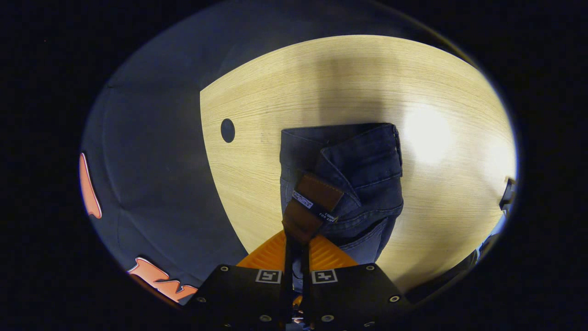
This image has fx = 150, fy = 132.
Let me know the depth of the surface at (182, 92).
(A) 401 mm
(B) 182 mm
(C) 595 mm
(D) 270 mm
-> (D)
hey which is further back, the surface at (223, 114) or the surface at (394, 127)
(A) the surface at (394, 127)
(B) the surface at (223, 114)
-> (B)
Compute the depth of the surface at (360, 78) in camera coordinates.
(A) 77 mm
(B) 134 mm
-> (B)
